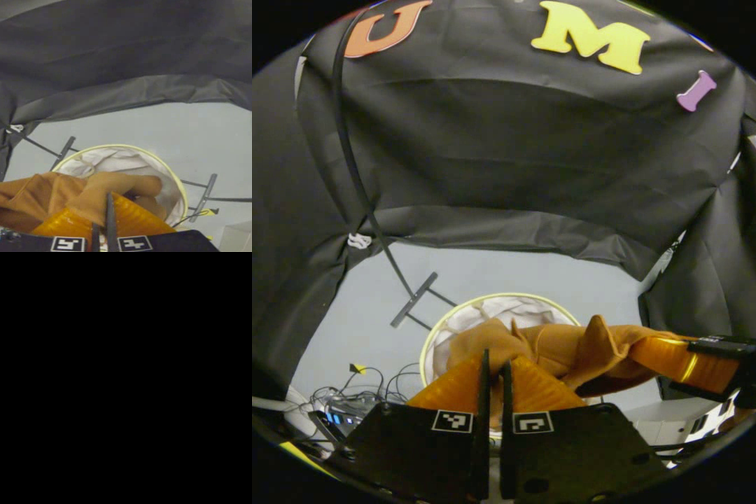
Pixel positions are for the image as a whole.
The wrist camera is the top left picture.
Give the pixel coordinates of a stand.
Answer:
(209, 188)

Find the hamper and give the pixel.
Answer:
(172, 176)

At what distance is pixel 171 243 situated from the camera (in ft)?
0.229

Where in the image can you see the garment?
(53, 190)

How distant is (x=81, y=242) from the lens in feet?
0.225

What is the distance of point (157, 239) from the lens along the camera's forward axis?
2.90 inches

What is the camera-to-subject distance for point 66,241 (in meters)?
0.068

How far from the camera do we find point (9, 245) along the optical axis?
5.6 centimetres

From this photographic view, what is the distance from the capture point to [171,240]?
2.86 inches

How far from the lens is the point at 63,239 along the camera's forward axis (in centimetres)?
6.9
